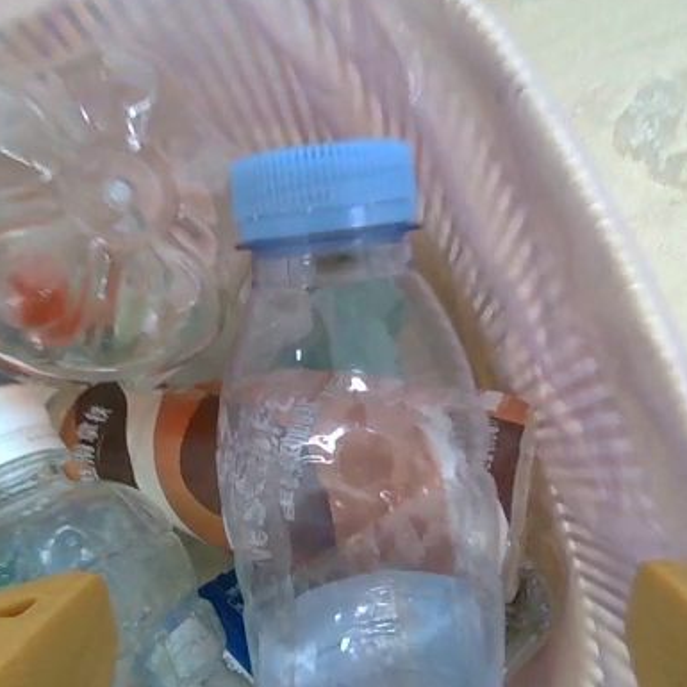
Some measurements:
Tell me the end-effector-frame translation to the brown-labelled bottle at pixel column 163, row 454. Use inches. Left by 2.2 in, down by 1.6 in, forward by 3.6 in.
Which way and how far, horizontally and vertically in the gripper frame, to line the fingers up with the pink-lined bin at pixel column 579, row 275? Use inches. Right by 1.5 in, up by 1.1 in.
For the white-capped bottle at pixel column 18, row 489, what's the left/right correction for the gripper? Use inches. Left by 3.3 in.
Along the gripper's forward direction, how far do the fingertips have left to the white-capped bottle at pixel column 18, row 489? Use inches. 2.6 in.
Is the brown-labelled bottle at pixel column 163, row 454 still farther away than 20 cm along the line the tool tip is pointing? No.
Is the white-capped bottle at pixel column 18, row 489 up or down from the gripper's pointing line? Down.
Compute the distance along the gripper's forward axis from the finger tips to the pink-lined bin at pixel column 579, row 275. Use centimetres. 4.6 cm.
